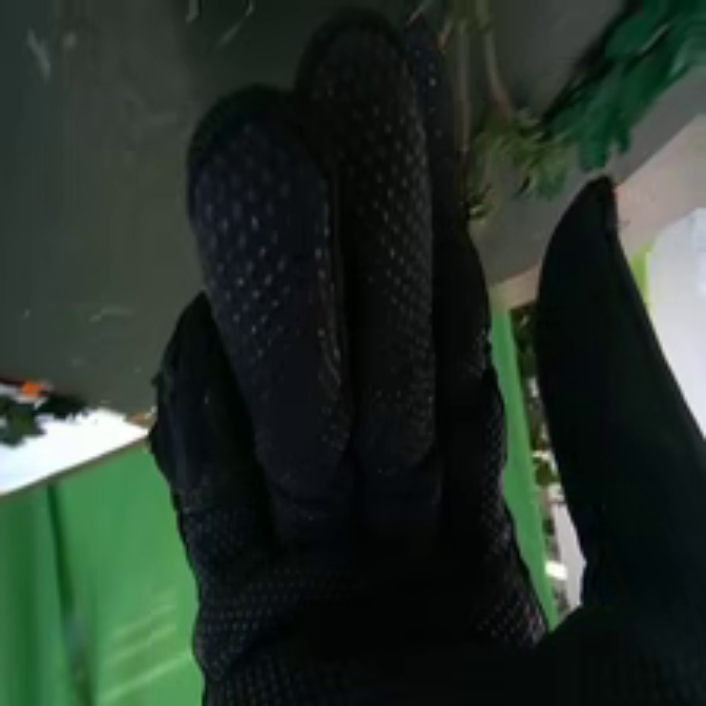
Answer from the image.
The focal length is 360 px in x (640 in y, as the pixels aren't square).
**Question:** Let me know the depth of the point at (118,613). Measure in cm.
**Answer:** 116.3 centimetres

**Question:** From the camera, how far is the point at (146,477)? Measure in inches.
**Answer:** 48.0 inches

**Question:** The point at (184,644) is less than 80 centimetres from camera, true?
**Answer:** no

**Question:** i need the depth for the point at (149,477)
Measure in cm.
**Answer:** 122.0 centimetres

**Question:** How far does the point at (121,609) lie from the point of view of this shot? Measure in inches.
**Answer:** 45.8 inches

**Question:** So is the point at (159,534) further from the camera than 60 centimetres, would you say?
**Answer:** yes

